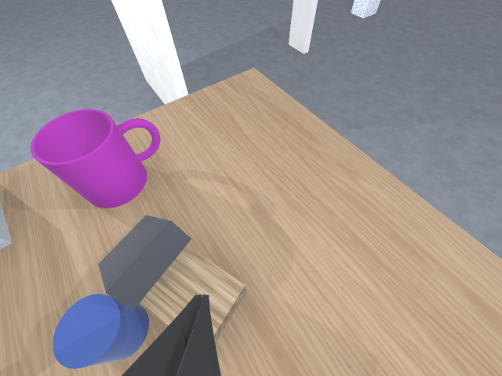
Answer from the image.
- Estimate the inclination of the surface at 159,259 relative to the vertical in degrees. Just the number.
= 43
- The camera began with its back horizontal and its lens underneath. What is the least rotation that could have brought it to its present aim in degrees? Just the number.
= 32
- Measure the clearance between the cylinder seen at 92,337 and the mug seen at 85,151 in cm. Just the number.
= 11
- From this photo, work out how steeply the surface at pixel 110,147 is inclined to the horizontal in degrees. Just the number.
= 90
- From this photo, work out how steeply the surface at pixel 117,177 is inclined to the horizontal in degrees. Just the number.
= 90
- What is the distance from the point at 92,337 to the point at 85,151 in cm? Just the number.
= 21
